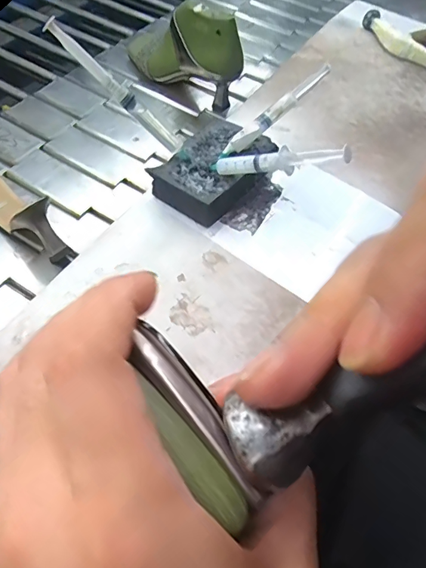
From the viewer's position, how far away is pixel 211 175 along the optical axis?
460 mm

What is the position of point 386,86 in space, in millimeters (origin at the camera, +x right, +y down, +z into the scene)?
(253, -288, 643)

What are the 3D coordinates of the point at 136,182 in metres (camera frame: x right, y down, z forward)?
(-0.097, -0.128, 0.559)

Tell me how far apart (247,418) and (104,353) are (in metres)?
0.041

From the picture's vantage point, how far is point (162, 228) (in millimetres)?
449

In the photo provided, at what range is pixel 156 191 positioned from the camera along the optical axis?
0.467 metres

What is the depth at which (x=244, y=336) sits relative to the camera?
1.273 ft

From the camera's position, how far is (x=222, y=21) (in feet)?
1.879

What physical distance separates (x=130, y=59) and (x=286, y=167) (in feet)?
1.518

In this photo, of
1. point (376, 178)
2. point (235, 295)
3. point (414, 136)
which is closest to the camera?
point (235, 295)

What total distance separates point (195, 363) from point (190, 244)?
0.128 meters

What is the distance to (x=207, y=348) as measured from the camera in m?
0.377

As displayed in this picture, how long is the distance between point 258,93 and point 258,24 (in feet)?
1.108

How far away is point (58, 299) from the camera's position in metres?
0.395

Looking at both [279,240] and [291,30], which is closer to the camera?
[279,240]

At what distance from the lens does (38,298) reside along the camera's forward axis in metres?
0.400

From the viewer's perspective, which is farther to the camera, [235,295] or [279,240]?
[279,240]

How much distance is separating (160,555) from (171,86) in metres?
0.718

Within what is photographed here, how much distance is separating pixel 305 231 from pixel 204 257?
116 millimetres

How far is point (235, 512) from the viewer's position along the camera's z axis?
4.63 inches

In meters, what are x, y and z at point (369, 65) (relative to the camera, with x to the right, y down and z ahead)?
(0.240, -0.334, 0.674)

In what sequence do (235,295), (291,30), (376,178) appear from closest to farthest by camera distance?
(235,295)
(376,178)
(291,30)

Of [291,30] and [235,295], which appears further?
[291,30]
